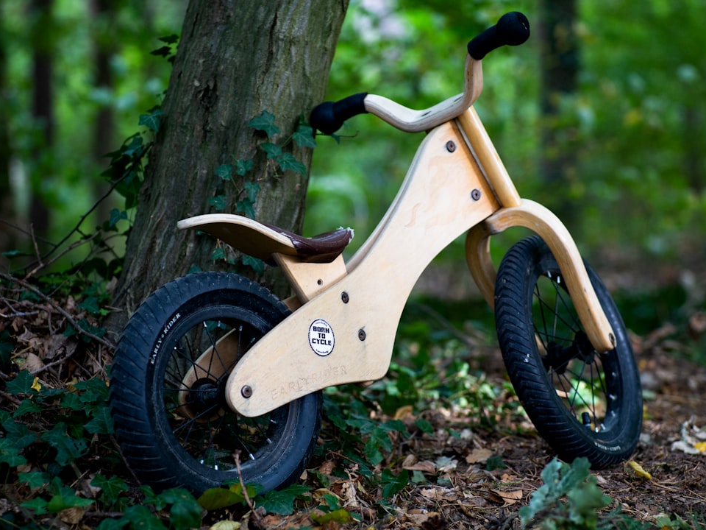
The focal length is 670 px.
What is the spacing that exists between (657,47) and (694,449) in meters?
11.5

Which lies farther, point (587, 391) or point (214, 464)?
point (587, 391)

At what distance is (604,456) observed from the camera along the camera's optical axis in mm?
2539

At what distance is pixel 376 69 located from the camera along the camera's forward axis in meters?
6.47

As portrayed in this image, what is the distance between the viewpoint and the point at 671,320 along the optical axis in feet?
16.2

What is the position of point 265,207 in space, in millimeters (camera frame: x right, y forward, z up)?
(-345, 2651, 224)

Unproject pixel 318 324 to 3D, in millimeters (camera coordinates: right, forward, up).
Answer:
(-113, 2223, -198)

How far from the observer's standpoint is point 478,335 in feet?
14.5

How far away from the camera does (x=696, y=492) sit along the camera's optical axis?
234 cm

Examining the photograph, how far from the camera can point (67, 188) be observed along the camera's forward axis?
9520mm

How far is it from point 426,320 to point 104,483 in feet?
10.5

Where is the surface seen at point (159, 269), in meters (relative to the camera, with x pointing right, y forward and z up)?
(-0.75, 2.61, -0.02)

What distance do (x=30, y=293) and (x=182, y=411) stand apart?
845mm

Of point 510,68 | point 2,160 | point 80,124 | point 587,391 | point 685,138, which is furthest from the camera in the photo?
point 80,124

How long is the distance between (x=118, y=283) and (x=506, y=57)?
5.43 m

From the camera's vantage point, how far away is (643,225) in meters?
11.2

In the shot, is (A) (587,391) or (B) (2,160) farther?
(B) (2,160)

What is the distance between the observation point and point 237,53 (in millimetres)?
2617

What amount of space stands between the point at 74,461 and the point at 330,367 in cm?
84

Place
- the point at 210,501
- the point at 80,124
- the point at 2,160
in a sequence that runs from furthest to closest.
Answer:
the point at 80,124, the point at 2,160, the point at 210,501

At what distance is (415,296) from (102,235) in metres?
3.91

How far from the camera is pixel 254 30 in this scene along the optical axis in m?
2.62

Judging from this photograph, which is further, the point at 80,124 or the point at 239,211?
the point at 80,124
